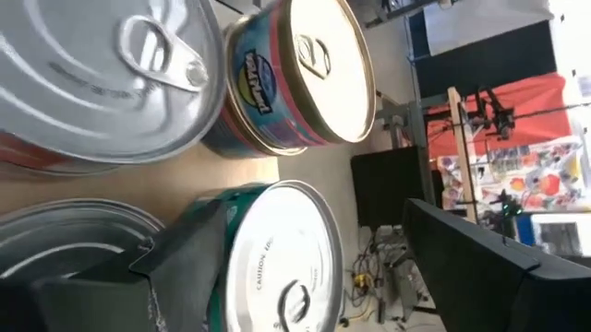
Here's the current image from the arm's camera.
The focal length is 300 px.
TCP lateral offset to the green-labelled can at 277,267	2.0 centimetres to the left
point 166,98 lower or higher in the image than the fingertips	higher
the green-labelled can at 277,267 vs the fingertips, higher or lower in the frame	lower
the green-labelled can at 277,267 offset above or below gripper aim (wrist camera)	6.0 centimetres down
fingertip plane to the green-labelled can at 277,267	4.3 centimetres
